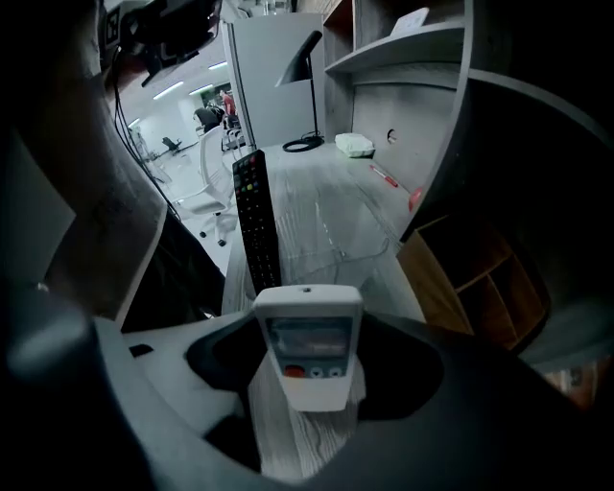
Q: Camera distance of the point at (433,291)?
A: Approximately 15.1 centimeters.
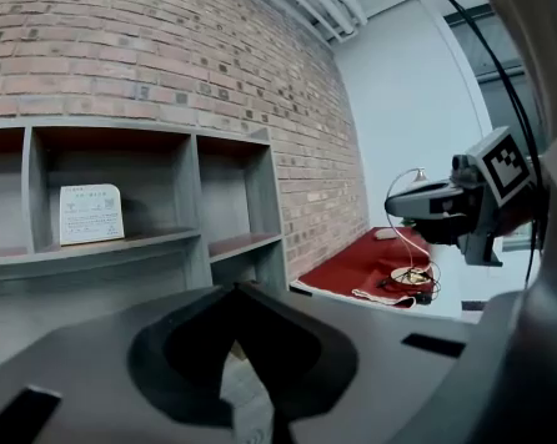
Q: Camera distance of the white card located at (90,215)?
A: Approximately 24.3 centimeters.
